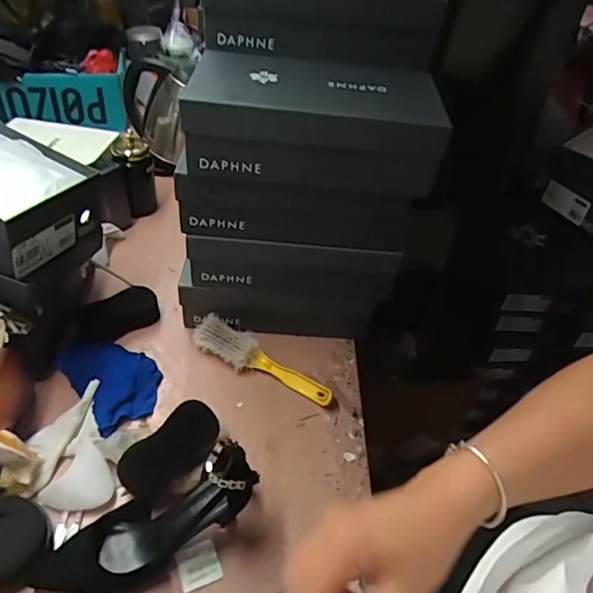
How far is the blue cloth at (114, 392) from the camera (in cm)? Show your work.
Edges: (88, 343), (139, 419)
True span ≈ 13.1 cm
Apparent span = √((139 - 88)² + (419 - 343)²) = 92 px
Focal length ≈ 510 px
Distance from the camera = focal length × true span / apparent span = 510 × 13.1 / 92 = 72.6 cm
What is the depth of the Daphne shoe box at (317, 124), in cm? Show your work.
Edges: (180, 110), (450, 139)
True span ≈ 33.9 cm
Apparent span = √((450 - 180)² + (139 - 110)²) = 272 px
Distance from the camera = focal length × true span / apparent span = 510 × 33.9 / 272 = 63.6 cm
